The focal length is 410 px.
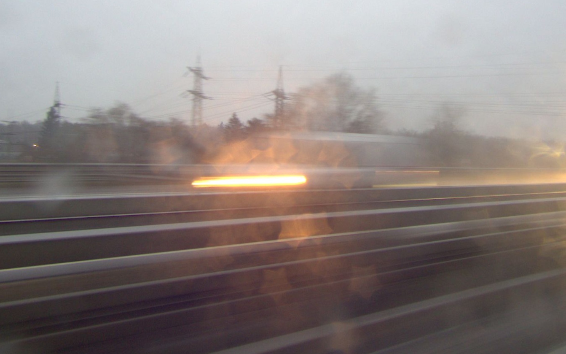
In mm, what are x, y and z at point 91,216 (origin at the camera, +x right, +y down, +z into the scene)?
(-1820, 358, 3858)

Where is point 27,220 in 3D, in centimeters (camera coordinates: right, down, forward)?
(-224, 37, 353)

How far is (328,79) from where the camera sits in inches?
1819

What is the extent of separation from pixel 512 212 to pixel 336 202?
6.85 feet

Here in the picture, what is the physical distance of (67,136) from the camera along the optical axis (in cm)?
1773

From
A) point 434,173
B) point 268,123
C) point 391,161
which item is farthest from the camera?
point 268,123

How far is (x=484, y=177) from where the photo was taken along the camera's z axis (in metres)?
7.06

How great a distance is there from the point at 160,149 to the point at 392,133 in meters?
13.5

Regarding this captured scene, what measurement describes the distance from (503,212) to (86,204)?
4.62 metres

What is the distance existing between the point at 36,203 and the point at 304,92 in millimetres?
49172

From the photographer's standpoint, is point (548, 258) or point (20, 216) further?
point (548, 258)

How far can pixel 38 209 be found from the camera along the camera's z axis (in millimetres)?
3317

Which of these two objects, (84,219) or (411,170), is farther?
(411,170)

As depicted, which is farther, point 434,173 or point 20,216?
point 434,173

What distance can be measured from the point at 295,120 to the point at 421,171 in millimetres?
38316

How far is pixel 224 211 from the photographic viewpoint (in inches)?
188

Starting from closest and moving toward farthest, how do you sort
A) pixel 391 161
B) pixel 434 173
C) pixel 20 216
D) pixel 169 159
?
pixel 20 216
pixel 391 161
pixel 434 173
pixel 169 159

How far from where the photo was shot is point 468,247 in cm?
435

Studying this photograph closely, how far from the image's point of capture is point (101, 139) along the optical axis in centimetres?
1850

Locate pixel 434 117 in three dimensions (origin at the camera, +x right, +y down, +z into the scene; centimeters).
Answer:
(1234, -472, 3458)

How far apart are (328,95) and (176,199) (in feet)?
145

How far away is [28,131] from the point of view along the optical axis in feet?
55.5

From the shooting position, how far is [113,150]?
18.6 metres
